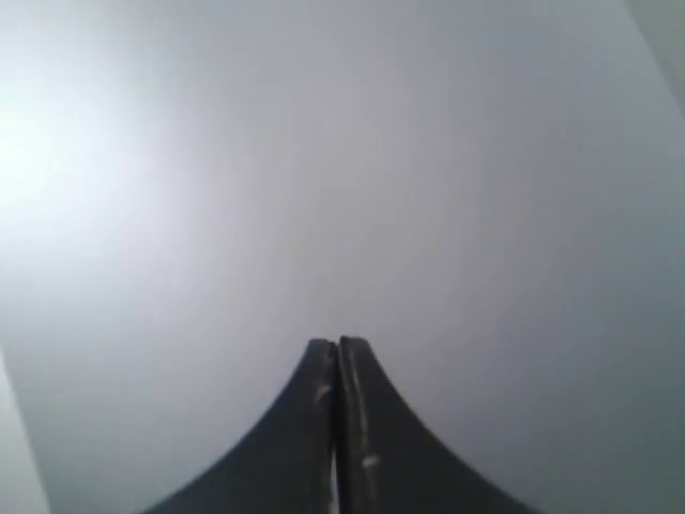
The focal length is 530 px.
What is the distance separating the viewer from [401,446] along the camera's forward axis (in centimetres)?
7.5

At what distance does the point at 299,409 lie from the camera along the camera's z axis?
85 millimetres

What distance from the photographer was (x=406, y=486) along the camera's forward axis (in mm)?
64

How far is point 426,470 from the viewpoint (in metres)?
0.069

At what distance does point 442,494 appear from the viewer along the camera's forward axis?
2.47 inches

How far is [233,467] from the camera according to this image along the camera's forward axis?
68 mm

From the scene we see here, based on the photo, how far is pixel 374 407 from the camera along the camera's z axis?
0.086 metres

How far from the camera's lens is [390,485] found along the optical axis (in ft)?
0.213
